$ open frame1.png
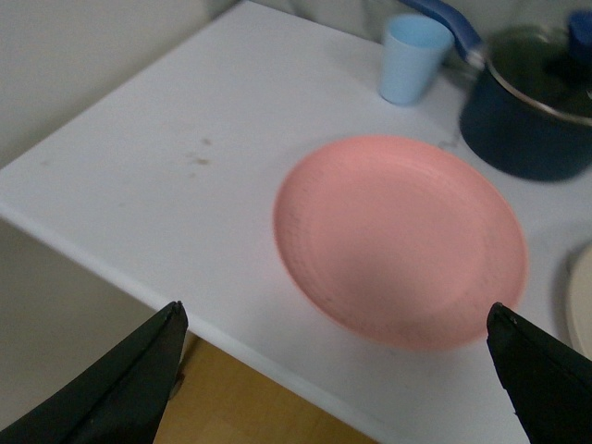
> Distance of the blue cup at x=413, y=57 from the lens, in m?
0.425 m.
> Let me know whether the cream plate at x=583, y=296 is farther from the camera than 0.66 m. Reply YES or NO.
NO.
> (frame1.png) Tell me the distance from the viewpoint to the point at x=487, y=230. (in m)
0.353 m.
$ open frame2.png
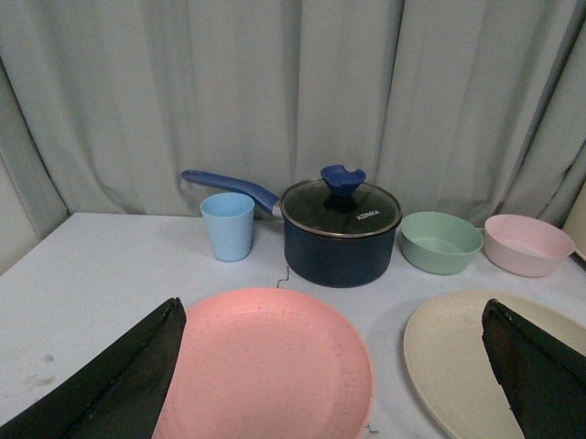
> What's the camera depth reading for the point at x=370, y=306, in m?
0.477 m.
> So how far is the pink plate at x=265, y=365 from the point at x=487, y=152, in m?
0.456 m.
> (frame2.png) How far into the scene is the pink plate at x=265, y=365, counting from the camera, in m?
0.389 m.
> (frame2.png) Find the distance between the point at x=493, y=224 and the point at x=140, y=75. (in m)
0.579 m.
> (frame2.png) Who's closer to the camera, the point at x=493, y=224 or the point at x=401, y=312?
The point at x=401, y=312.
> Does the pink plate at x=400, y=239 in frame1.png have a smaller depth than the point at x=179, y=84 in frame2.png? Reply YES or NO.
YES.
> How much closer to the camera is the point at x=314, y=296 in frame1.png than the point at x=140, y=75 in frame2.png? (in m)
0.182 m.
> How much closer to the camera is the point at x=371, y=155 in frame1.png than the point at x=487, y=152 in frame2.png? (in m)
0.151 m.
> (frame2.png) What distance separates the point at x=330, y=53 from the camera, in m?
0.473 m.
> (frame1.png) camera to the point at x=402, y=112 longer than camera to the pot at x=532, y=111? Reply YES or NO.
YES.
